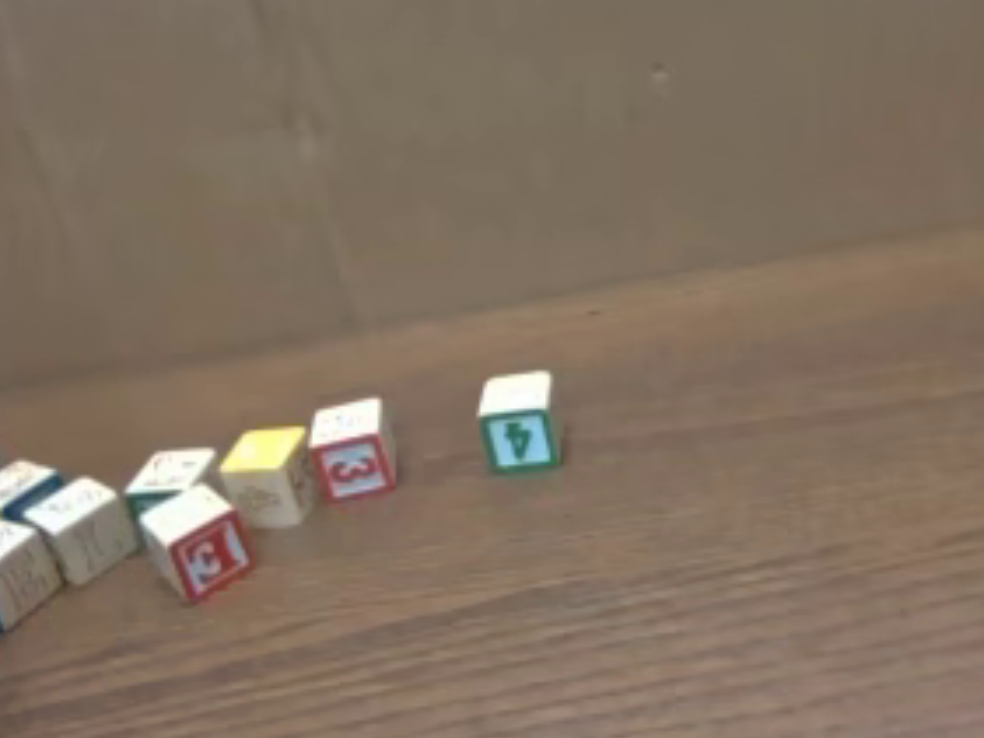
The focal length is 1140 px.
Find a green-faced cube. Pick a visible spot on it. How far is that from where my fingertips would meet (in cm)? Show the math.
Where the fingertips would meet: pixel (551, 723), depth ≈ 9.5 cm
Green-faced cube: pixel (520, 438), depth ≈ 47.8 cm
Ahead = object depth − fingertip depth = 47.8 − 9.5 = 38.3 cm
Right of the fingertips ≈ -1.4 cm
Down from the fingertips ≈ 2.1 cm
Straight-line distance = √(ahead² + right² + down²) = √(38.3² + (-1.4)² + 2.1²) = 38.4 cm
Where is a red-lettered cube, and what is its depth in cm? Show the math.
Location: (348, 435)
Edges: (344, 407), (361, 493)
Size in pixels = √((361 − 344)² + (493 − 407)²) = 88 px
Physical size ≈ 3.7 cm
Distance from the camera = focal length × physical size / size in pixels = 1140 × 3.7 / 88 = 47.9 cm
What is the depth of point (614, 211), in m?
0.62
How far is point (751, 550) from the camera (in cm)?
40.5
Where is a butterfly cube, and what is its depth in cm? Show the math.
Location: (194, 526)
Edges: (176, 497), (219, 584)
Size in pixels = √((219 − 176)² + (584 − 497)²) = 97 px
Physical size ≈ 3.9 cm
Distance from the camera = focal length × physical size / size in pixels = 1140 × 3.9 / 97 = 45.8 cm
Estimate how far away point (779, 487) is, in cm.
43.6
